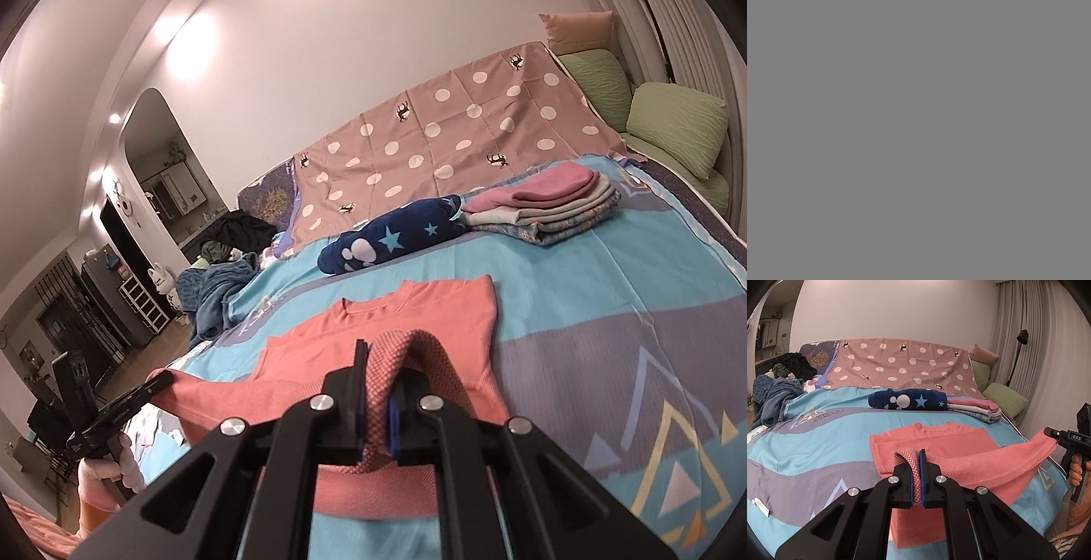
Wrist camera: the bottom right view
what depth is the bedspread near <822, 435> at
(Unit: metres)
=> 0.385 m
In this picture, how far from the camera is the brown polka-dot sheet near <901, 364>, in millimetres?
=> 1130 mm
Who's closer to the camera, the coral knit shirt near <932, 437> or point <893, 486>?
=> point <893, 486>
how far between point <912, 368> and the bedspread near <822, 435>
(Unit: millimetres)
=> 956 mm
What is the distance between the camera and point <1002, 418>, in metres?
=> 0.790 m
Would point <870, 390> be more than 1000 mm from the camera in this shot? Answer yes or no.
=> no
